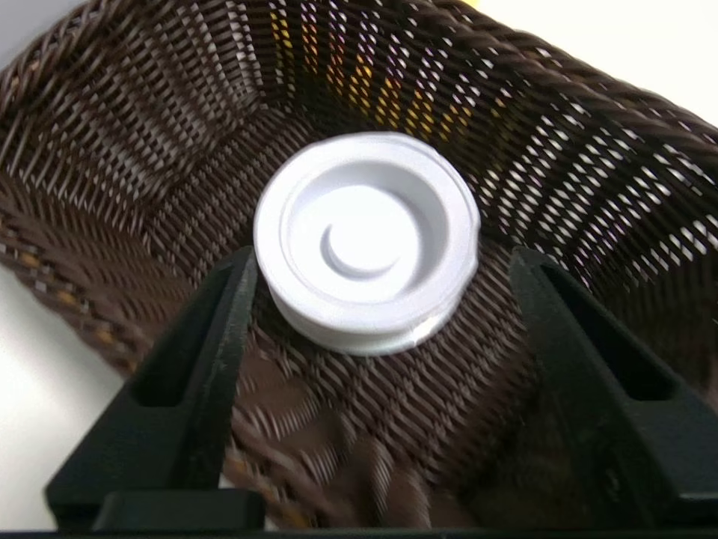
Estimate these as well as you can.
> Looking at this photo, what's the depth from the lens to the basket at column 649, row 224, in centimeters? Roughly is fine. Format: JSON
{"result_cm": 23}
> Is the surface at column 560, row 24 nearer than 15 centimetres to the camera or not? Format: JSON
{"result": false}
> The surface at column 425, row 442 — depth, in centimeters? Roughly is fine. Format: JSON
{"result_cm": 25}
